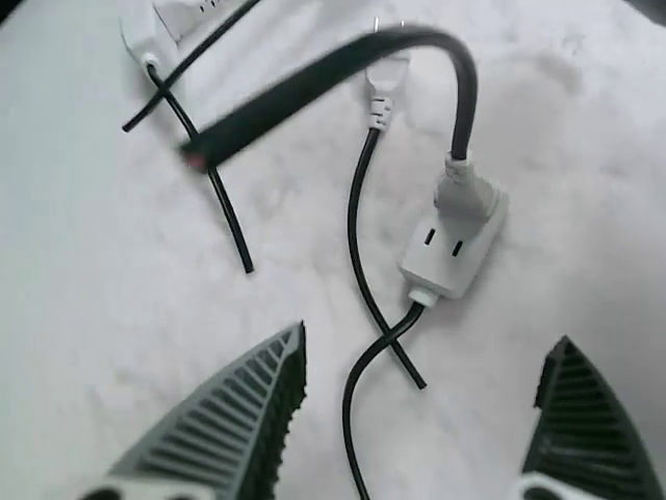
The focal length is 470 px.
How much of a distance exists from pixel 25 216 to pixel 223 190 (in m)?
0.130

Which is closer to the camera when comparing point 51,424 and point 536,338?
point 536,338

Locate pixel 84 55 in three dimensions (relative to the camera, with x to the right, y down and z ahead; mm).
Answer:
(-134, -106, 268)

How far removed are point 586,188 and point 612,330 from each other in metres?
0.053

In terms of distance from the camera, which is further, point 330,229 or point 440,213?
point 330,229

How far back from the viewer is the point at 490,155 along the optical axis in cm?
19.2

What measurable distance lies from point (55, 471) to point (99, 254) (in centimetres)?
10.7

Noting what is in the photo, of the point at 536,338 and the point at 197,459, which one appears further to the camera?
the point at 536,338

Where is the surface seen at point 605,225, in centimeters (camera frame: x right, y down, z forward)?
(10.5, -0.7, 17.6)

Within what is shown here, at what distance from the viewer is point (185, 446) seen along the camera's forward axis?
8.8cm

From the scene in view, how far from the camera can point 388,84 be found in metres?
0.210

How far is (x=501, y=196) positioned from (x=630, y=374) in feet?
0.250

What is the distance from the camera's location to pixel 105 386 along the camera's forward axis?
22.9cm

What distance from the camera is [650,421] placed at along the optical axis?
0.161 metres

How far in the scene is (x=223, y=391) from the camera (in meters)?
0.102

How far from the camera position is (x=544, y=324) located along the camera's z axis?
176 mm

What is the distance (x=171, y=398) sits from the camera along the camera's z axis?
0.709 ft

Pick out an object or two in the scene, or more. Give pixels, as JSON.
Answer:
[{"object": "black cable", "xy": [313, 82]}]
